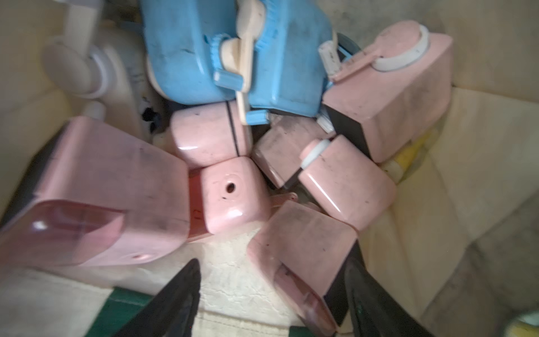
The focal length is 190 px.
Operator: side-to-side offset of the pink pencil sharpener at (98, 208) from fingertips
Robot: left by 86 mm
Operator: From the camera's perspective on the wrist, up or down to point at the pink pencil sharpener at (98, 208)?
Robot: up
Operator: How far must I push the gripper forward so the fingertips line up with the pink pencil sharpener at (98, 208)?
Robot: about 11 mm
